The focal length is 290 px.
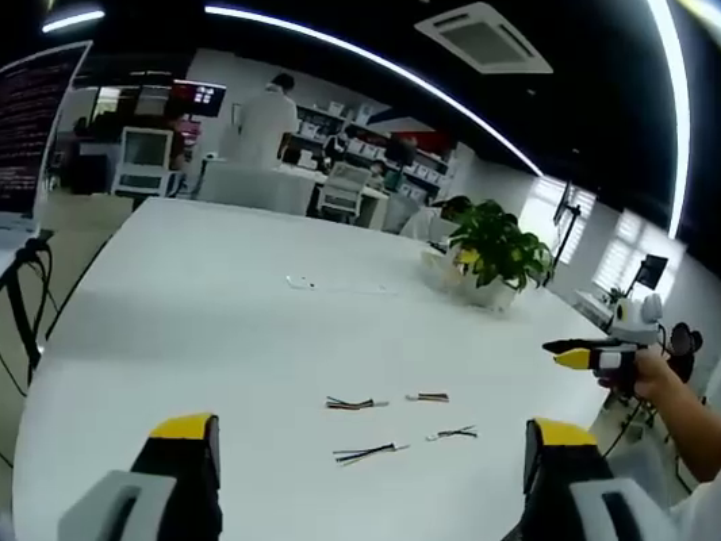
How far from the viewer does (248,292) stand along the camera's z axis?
52.1 centimetres

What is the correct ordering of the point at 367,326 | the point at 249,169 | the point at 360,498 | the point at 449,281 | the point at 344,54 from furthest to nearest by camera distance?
the point at 344,54 > the point at 249,169 > the point at 449,281 > the point at 367,326 > the point at 360,498

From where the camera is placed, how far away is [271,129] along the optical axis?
91.53 inches

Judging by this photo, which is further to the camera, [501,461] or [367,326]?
[367,326]

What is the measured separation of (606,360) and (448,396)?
0.26 m

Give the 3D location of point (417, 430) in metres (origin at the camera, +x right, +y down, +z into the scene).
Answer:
(0.075, 0.218, 0.339)

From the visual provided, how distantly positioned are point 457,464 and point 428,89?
4.97 metres

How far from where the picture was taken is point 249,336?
41.4 centimetres

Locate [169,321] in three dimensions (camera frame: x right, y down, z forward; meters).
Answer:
(-0.299, 0.073, 0.369)

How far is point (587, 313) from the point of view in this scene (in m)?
2.64

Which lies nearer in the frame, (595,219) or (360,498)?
(360,498)

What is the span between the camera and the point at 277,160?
2632 millimetres

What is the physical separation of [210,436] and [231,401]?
0.25 m

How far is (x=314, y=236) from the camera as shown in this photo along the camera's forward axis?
0.99 m

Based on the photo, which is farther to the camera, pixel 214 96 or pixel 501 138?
pixel 501 138

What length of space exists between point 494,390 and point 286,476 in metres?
0.42

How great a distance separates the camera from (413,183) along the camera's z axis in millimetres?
6428

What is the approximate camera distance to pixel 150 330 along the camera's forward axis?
0.33m

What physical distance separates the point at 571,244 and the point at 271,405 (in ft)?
20.39

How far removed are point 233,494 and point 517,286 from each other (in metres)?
0.92

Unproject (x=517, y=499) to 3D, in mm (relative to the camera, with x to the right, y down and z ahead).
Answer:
(204, 302, 242)

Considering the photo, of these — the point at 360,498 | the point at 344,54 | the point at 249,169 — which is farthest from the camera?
the point at 344,54

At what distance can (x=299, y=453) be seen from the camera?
26.0cm
